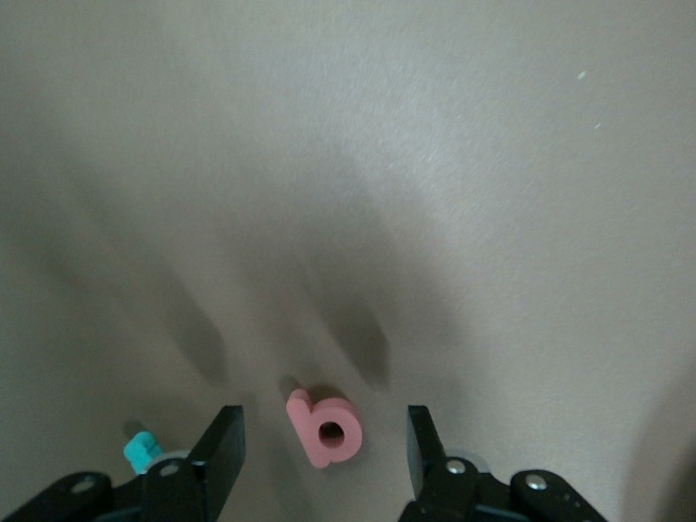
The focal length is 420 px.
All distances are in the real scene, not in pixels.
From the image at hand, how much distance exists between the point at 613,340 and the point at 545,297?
34 millimetres

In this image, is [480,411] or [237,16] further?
[480,411]

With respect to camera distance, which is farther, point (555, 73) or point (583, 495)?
point (583, 495)

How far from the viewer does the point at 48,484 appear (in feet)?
0.607

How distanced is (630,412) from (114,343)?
0.216 meters

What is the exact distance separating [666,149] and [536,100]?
52 millimetres

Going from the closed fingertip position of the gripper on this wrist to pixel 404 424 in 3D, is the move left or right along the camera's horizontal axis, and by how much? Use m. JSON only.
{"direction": "right", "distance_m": 0.032}

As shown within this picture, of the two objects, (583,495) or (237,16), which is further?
(583,495)

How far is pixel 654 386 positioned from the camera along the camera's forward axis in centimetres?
17.1

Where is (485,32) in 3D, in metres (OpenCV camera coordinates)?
(0.049, -0.085, 0.151)

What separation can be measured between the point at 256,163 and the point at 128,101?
5.3 centimetres

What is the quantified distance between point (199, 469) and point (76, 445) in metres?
0.103

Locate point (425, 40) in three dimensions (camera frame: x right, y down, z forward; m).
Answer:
(0.027, -0.082, 0.152)

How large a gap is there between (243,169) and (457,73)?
0.087m

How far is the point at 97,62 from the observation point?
0.156 meters

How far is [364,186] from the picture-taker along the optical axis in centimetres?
16.1

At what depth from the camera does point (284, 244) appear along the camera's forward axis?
0.166m

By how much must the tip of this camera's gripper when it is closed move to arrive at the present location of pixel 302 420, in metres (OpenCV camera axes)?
(-0.010, 0.002, 0.010)

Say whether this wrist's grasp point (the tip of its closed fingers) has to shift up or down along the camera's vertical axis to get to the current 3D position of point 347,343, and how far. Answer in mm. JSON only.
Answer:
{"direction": "up", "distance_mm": 31}

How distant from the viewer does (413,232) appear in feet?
0.537

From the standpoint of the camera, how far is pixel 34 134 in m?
0.161

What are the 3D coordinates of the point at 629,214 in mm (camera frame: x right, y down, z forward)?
(106, -20, 160)

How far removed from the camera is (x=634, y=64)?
0.497ft

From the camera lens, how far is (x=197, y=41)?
15.4 cm

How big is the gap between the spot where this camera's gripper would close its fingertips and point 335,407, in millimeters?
10
